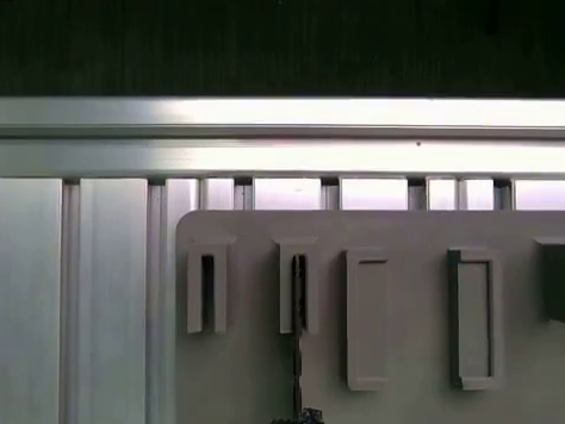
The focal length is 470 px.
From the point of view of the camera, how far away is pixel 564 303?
198 millimetres

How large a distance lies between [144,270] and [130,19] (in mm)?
963

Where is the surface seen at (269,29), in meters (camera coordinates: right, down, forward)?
(-0.028, -0.396, 1.037)

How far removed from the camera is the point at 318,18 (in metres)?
1.05

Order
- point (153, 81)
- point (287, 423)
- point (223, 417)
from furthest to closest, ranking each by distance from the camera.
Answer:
point (153, 81)
point (223, 417)
point (287, 423)

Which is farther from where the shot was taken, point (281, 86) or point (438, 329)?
point (281, 86)

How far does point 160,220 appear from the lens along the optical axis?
212 mm

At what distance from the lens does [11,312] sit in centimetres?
20.4

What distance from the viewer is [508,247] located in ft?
0.70

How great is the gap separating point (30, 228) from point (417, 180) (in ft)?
0.58

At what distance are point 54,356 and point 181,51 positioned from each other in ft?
3.03

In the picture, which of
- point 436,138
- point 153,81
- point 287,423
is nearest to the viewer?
point 287,423

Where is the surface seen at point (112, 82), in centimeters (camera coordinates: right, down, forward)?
(-36.9, -28.1, 101.3)

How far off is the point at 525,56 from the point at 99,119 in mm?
1100

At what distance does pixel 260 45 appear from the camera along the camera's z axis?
1.03 m

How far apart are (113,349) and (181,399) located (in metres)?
0.04

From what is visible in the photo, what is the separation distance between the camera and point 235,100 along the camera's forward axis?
0.707 feet

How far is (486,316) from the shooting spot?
20.2 centimetres

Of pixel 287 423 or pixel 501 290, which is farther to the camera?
pixel 501 290

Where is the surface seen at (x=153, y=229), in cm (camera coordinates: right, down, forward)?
(-5.9, 0.8, 21.1)

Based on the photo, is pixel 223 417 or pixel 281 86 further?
pixel 281 86

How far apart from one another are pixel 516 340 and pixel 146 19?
3.350 feet

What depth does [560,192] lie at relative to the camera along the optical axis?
0.22 metres
